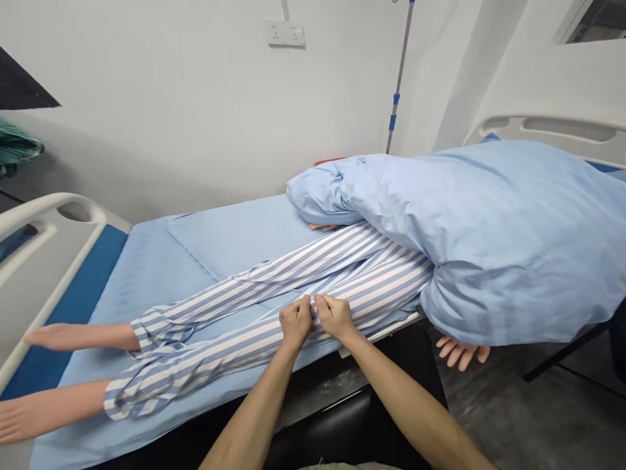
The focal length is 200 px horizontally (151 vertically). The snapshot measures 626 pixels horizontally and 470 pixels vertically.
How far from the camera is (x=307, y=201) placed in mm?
718

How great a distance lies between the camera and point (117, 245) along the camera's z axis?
92.0 cm

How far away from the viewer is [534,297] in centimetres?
28.0

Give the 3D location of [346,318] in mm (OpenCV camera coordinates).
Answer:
(63, 204, 371)

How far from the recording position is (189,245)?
0.855 meters

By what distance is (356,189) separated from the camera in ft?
1.781

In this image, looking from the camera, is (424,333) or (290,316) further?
(424,333)

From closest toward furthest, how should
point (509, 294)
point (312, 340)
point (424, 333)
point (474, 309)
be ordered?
point (509, 294), point (474, 309), point (312, 340), point (424, 333)

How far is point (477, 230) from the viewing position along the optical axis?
0.321m

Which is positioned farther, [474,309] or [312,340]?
[312,340]

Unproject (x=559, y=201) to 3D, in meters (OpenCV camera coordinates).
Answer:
(0.478, -0.088, 0.314)

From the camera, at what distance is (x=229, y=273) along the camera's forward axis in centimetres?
72.5

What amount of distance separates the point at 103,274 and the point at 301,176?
765 millimetres

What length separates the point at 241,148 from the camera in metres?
1.192

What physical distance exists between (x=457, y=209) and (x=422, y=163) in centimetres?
23.6

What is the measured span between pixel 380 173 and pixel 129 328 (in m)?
0.758

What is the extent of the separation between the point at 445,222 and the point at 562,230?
19.5 cm

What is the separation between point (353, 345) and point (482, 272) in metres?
0.281

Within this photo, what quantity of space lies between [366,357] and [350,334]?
0.052 m

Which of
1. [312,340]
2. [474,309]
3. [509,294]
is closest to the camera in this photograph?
[509,294]

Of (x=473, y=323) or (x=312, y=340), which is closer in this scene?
(x=473, y=323)

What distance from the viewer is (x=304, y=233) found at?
2.827 feet

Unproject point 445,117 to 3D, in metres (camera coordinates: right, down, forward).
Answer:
(0.781, -0.914, 1.078)
